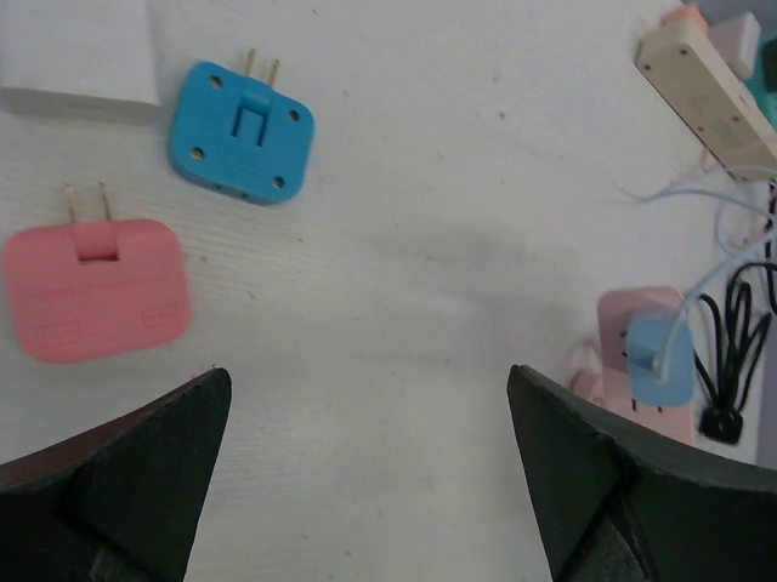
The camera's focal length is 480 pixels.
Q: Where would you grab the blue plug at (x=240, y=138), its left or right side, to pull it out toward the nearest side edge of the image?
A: Left.
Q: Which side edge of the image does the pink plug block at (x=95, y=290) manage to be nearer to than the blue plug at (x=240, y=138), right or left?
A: Left.
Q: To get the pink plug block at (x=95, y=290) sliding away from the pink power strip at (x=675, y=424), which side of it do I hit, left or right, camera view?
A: Right.
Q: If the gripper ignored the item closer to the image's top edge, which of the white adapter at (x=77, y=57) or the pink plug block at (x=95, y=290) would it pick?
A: The pink plug block.
